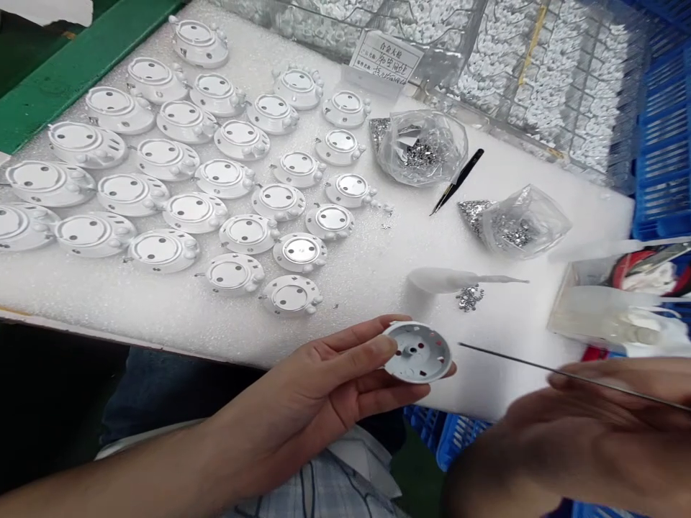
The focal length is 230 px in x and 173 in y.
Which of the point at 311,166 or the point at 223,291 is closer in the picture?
the point at 223,291

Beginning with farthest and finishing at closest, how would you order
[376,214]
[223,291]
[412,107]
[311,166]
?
1. [412,107]
2. [376,214]
3. [311,166]
4. [223,291]

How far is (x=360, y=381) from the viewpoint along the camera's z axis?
15.2cm

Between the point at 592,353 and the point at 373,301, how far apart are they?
9.90 inches

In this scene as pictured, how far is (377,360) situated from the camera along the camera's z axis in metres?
0.127

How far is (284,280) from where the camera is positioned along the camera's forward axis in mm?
180

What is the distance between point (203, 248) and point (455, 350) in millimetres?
250

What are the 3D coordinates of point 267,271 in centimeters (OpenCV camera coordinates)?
(-6.5, 1.3, 18.9)

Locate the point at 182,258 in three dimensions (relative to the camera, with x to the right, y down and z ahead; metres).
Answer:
(-0.116, -0.001, 0.164)

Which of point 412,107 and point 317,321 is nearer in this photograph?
point 317,321

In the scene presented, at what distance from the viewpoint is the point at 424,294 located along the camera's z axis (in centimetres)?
21.4

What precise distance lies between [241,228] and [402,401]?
184mm

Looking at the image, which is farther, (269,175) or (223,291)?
(269,175)

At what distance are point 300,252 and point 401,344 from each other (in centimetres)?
11.3

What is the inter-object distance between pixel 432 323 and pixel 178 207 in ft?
0.795

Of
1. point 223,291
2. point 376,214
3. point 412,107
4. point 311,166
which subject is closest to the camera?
point 223,291

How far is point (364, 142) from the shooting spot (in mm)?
231

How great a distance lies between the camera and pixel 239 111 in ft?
0.667

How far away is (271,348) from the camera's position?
0.591ft

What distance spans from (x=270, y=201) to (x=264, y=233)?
0.035 m

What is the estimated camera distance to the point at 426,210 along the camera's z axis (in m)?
0.232

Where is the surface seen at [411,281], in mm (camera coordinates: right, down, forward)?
(61, 28, 213)

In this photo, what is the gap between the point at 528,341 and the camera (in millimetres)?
232
